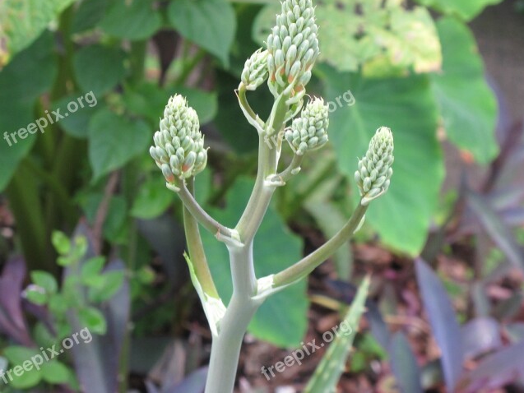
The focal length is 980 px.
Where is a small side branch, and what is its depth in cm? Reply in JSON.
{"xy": [318, 253], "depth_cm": 65.5}
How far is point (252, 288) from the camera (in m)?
0.674
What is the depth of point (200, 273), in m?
0.695
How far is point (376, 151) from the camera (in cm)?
61.1
